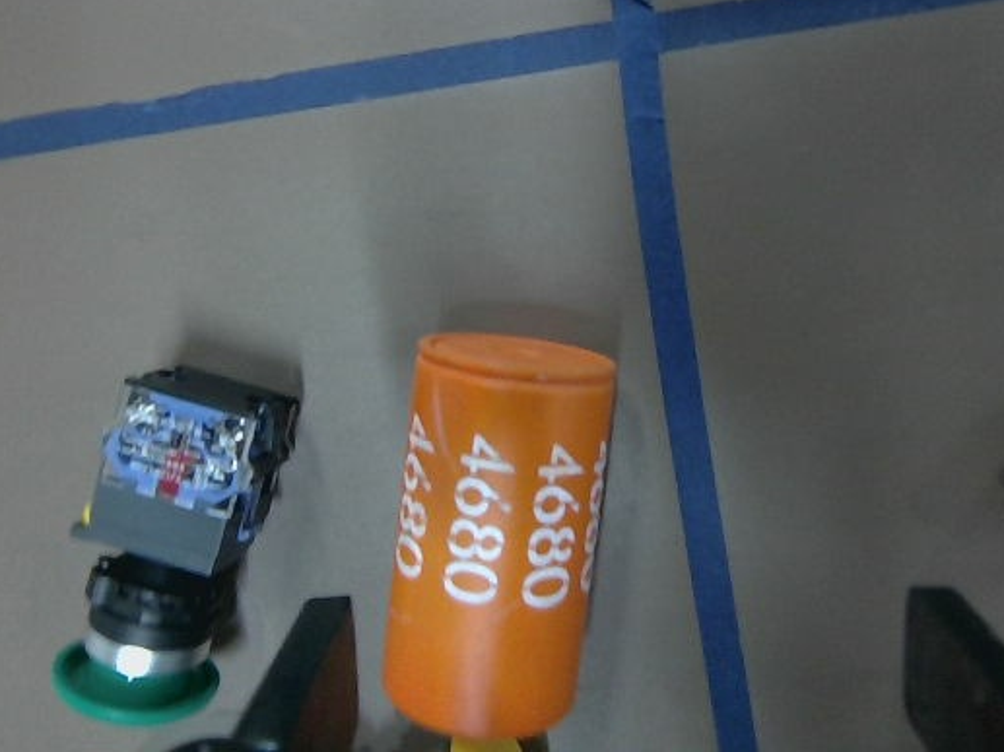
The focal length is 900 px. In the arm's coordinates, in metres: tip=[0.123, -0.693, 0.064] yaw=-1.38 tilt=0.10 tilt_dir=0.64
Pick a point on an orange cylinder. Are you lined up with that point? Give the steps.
Orange cylinder: pixel (511, 416)
Going straight down, the gripper lands at: (616, 507)
Error right in the picture ≈ -0.021 m
Error up in the picture ≈ 0.032 m
Picture right, in the arm's axes = (cos(yaw), sin(yaw)) = (cos(-1.38), sin(-1.38)) = (0.190, -0.982)
Picture up, in the arm's axes = (-sin(yaw), cos(yaw)) = (0.982, 0.190)
Move = error right × picture right + error up × picture up = -0.021 × (0.190, -0.982) + 0.032 × (0.982, 0.190) = (0.027, 0.027) m
New position = tip + move = (0.123, -0.693) + (0.027, 0.027) = (0.150, -0.666) m
Distance to move = √(0.027² + 0.027²) = 0.038 m
Lined up (within 0.02 m)? 0.038 ≥ 0.02, so no
